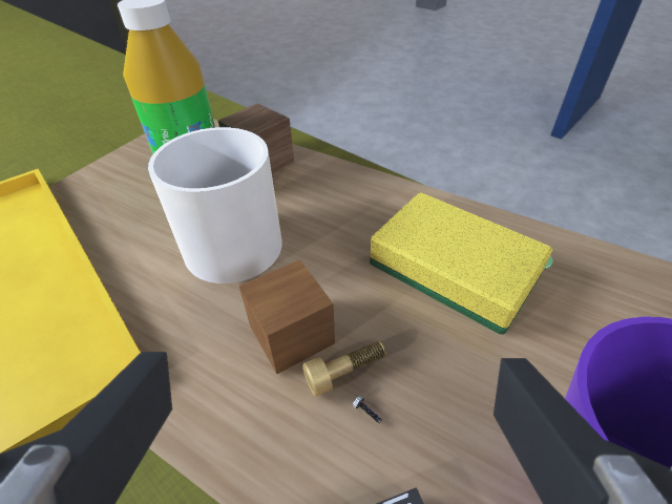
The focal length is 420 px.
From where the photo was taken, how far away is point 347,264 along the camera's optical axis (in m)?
0.301

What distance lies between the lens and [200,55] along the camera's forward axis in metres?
2.499

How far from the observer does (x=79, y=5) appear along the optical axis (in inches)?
38.86

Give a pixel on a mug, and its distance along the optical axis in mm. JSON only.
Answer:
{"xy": [222, 215], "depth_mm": 249}

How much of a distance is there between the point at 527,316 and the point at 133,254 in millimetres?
279

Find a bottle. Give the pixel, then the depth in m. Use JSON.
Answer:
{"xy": [162, 75], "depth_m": 0.289}

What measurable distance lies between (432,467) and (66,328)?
231mm

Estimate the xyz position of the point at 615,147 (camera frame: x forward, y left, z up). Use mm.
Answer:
(1677, -1119, 418)

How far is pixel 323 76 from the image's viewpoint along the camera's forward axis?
7.349 ft

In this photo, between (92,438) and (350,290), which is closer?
(92,438)

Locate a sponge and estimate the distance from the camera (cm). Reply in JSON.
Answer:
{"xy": [460, 259], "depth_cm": 26.4}

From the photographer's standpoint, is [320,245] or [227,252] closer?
[227,252]

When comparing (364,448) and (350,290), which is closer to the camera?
(364,448)

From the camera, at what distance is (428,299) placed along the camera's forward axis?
276mm

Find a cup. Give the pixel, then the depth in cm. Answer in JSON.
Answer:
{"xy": [628, 385], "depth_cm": 18.8}

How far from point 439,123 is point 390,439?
1.815m

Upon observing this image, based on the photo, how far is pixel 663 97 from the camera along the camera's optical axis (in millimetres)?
1979

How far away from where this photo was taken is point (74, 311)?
27.2 centimetres

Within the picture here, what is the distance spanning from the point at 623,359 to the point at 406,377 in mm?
104

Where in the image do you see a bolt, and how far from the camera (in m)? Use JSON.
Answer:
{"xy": [365, 408], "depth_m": 0.220}

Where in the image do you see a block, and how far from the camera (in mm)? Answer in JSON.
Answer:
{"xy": [289, 315], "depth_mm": 221}

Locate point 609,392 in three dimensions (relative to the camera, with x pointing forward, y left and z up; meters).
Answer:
(0.191, -0.125, -0.064)

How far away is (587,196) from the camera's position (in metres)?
1.456
